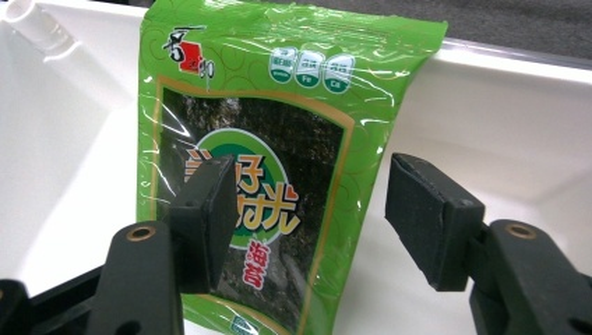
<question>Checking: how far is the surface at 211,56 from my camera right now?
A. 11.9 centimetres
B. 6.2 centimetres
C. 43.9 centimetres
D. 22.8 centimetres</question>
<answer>A</answer>
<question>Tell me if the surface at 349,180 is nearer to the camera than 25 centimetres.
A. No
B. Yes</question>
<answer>B</answer>
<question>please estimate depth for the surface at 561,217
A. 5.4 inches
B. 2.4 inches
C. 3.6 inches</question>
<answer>A</answer>
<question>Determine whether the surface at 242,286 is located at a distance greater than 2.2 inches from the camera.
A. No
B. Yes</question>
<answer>B</answer>
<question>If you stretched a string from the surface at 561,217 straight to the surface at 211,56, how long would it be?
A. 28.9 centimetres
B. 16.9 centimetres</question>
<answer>B</answer>
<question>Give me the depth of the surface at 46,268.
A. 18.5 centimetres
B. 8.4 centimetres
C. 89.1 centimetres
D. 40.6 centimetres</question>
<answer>A</answer>
